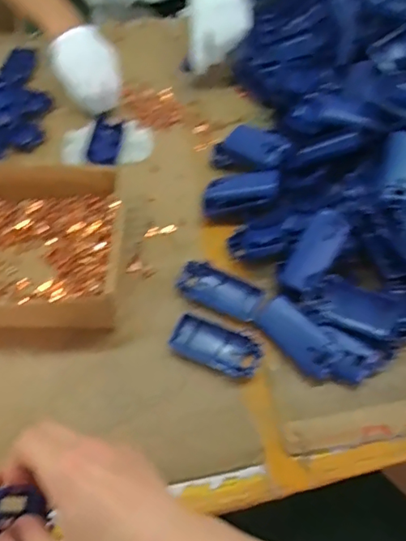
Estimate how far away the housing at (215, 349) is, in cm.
53.5
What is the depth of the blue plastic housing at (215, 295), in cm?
56.6
